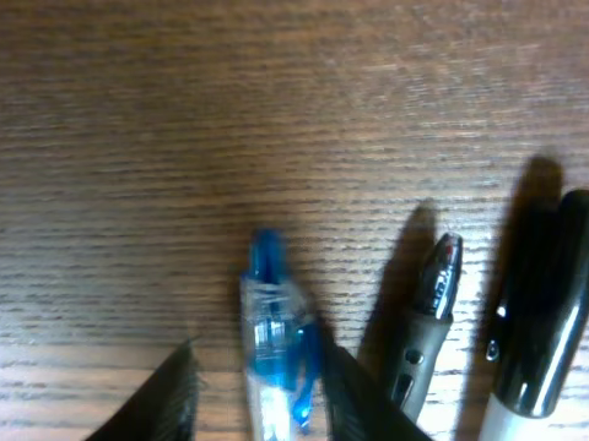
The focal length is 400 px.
Using the camera on my hand, how far up or down is the blue-capped marker from where I point? Reply in plain English. Answer: I'd say 1.6cm up.
Sideways distance, fingertips to the blue-capped marker? Reply in plain English. Answer: 0.4cm to the right, more or less.
